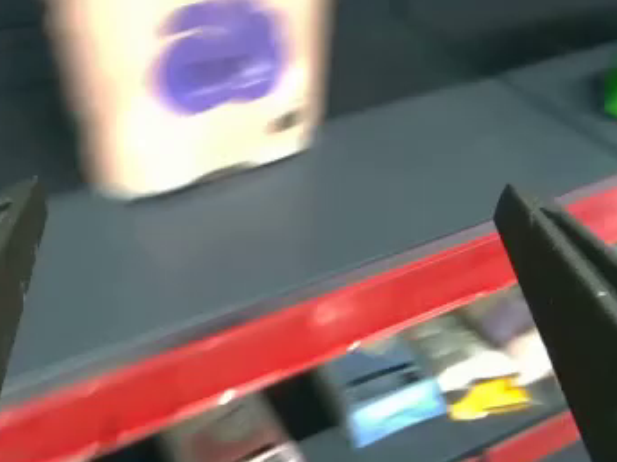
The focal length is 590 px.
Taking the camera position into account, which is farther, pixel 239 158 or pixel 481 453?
pixel 481 453

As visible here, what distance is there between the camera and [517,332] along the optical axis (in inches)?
31.30

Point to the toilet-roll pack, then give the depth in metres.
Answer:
(182,42), 0.326 metres

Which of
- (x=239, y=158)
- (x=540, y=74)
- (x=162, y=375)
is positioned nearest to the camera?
(x=162, y=375)

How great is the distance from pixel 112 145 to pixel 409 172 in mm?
204

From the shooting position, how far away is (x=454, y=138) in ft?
1.492

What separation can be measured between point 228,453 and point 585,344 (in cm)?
59.9

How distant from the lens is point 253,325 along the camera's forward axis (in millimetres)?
322

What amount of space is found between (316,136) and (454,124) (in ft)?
0.353

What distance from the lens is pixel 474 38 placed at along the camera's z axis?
0.582m

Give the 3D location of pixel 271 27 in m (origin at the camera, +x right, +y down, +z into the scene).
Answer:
(-0.023, -0.122, 0.349)

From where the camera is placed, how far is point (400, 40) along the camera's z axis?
0.576 m

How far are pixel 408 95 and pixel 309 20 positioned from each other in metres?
0.157

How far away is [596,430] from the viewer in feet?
0.331

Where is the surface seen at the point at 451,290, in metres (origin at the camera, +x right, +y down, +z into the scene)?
(0.087, 0.037, 0.379)

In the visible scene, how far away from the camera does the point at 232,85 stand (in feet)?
1.178

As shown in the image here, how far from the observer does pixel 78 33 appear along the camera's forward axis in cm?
31.1

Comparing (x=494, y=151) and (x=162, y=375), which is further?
(x=494, y=151)
